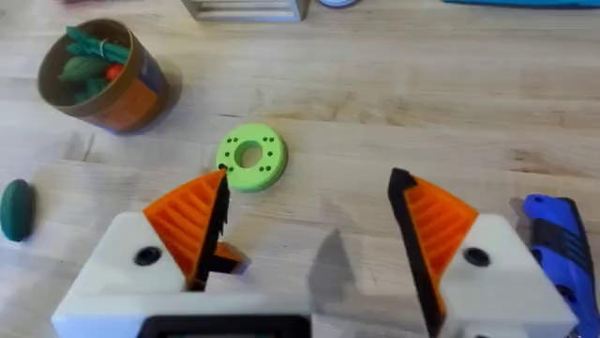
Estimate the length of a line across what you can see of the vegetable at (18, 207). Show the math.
True size ≈ 8.8 cm
Edge pixels: (18, 179), (18, 241)
Size in the image = 241 - 179 = 62 px
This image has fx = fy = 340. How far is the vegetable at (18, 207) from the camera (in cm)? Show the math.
Depth = focal length · true size / size in the image = 340 · 8.8 / 62 = 48.3 cm
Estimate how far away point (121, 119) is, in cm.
45.9
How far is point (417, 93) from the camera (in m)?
0.429
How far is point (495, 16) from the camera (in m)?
0.444
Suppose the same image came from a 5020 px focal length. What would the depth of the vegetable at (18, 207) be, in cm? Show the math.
Depth = focal length · true size / size in the image = 5020 · 8.8 / 62 = 712.5 cm
